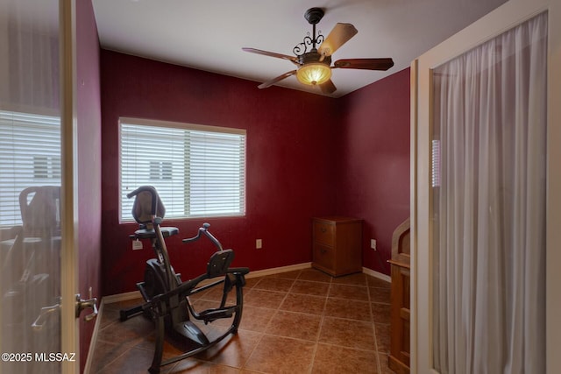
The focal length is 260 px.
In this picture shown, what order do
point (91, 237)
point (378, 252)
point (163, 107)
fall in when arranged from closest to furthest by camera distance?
1. point (91, 237)
2. point (163, 107)
3. point (378, 252)

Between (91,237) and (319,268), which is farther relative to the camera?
(319,268)

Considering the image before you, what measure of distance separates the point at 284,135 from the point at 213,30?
1.72m

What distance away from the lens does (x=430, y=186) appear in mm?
1330

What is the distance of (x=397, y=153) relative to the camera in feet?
10.8

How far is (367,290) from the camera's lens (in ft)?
10.2

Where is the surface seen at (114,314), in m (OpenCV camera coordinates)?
(-1.64, 1.25, 2.52)

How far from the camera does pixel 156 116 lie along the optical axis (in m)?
2.95

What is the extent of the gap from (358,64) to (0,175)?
7.07ft

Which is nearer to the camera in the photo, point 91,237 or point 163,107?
point 91,237

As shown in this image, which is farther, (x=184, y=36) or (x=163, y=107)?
(x=163, y=107)

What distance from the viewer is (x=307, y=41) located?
8.32 feet

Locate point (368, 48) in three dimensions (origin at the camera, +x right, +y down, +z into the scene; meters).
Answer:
(0.93, -1.46, 2.70)

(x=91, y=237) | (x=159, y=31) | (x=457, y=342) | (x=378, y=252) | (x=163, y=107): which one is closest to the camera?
(x=457, y=342)

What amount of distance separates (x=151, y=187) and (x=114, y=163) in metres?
0.97

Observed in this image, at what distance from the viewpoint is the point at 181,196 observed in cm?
312

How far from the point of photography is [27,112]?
0.56 meters

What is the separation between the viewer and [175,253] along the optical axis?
305 centimetres

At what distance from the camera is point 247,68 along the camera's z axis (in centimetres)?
316

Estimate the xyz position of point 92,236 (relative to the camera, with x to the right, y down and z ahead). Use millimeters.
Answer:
(-1508, 394, 2045)

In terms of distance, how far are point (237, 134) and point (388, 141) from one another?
2034 mm

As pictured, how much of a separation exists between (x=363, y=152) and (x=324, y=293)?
206cm

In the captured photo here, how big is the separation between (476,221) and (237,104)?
2.98m
